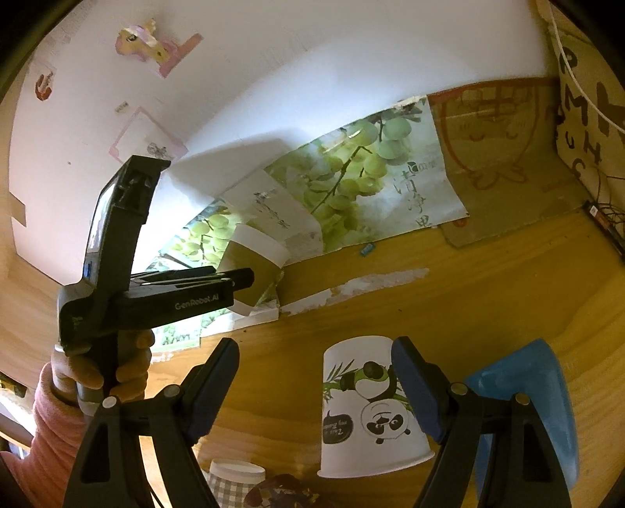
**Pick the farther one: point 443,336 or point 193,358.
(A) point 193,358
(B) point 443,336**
(A)

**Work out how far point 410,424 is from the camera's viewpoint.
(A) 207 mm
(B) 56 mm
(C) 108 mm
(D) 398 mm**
(C)

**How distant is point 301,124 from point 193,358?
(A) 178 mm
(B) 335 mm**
(B)

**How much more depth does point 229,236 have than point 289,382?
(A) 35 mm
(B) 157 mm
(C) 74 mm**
(C)

